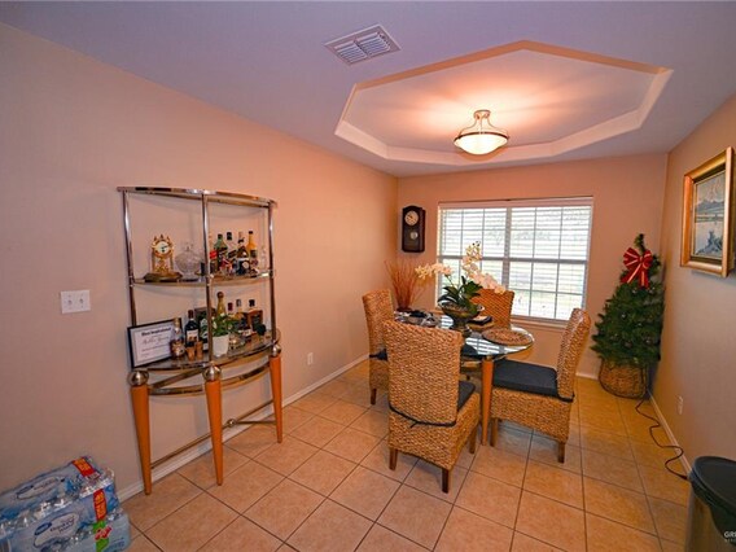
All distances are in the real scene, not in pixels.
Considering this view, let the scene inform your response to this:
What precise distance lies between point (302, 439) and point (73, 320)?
1.62m

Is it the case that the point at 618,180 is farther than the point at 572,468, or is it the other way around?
the point at 618,180

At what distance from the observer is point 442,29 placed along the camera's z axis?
1394 mm

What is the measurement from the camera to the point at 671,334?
2601mm

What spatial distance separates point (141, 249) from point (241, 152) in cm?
100

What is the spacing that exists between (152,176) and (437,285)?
3365 millimetres

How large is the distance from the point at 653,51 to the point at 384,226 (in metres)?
3.14

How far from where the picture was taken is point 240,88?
206 cm

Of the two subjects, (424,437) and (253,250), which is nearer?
(424,437)

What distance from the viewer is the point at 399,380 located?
1.98 metres

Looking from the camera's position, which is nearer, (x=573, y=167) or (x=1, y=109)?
(x=1, y=109)

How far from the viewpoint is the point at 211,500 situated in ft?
6.42

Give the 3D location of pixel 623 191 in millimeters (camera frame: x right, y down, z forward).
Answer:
(2610, -861, 3219)

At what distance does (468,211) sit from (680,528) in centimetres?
333

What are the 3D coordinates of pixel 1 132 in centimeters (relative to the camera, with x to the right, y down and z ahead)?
(-160, -63, 153)

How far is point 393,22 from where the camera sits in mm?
1372

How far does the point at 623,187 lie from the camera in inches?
127

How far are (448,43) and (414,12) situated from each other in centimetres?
26

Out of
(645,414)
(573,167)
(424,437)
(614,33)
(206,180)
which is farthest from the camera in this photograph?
(573,167)

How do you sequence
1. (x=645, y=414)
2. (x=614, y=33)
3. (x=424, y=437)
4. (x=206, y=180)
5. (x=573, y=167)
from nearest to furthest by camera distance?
(x=614, y=33), (x=424, y=437), (x=206, y=180), (x=645, y=414), (x=573, y=167)

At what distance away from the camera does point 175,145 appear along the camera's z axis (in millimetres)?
2147

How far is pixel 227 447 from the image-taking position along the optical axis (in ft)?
8.04

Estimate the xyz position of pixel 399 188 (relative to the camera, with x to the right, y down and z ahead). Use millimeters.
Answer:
(461, -1219, 4585)
